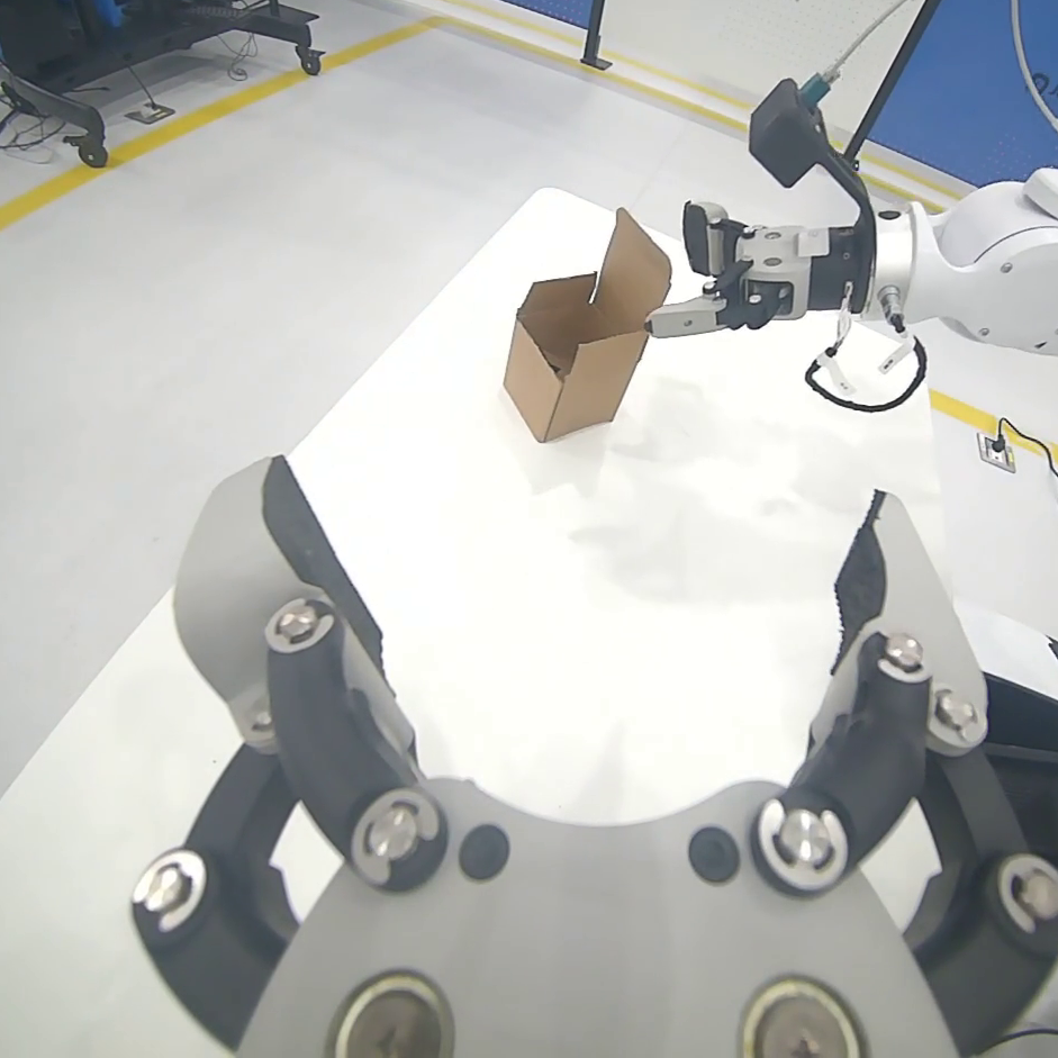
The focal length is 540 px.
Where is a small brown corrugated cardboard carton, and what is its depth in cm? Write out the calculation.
Pixel: (569, 317)
Edge pixels: (526, 301), (642, 352)
Span in the image = sqrt((642 - 526)^2 + (352 - 301)^2) = 127 px
Physical span: about 10.6 cm
Distance = focal length * physical span / span in the image = 540 * 10.6 / 127 = 45.1 cm
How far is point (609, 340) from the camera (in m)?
0.422
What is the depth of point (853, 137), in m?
2.633
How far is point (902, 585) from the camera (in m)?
0.098
